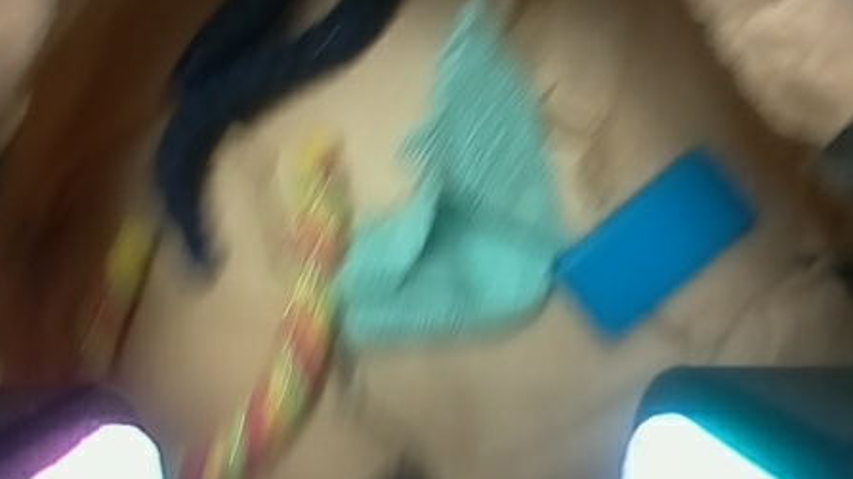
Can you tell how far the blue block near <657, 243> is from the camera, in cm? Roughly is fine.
Its depth is about 20 cm.
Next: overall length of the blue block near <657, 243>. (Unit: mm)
around 62 mm
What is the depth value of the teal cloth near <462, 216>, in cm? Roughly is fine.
The depth is 20 cm.
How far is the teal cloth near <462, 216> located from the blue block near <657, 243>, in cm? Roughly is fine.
Somewhere around 6 cm.
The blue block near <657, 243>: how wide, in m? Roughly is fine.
0.03 m
